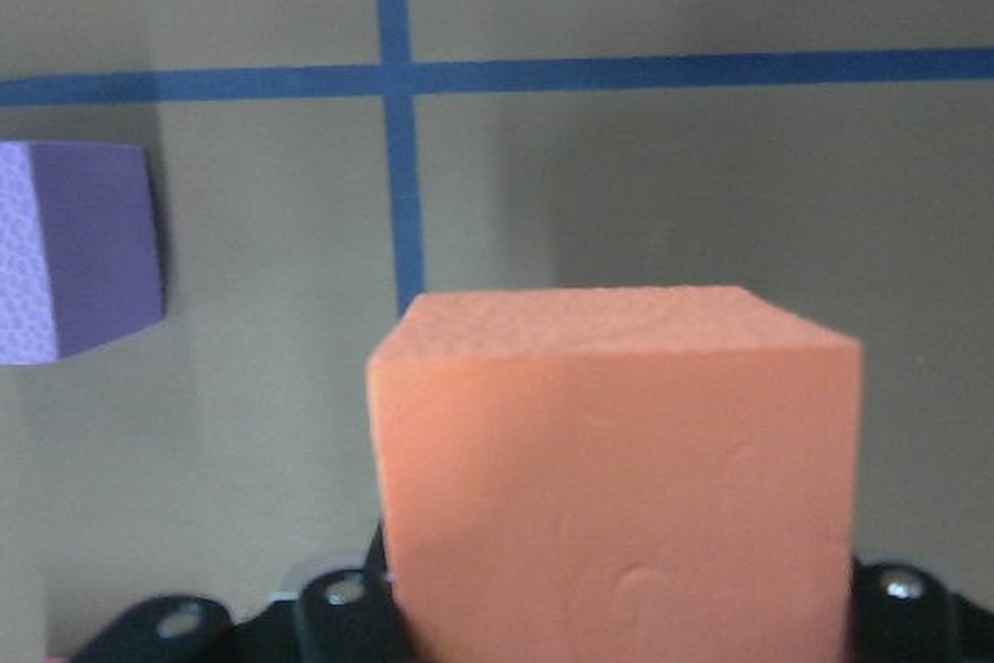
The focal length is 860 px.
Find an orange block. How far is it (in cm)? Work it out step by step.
Pixel: (615, 467)
Opposite edges: (385, 512), (852, 512)
Span in the image = 852 − 385 = 467 px
Actual span ≈ 5.7 cm
Distance from the camera = focal length × actual span ÷ span in the image = 860 × 5.7 ÷ 467 = 10.5 cm
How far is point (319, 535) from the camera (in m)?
0.299
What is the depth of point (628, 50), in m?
0.269
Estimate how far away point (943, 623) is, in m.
0.101
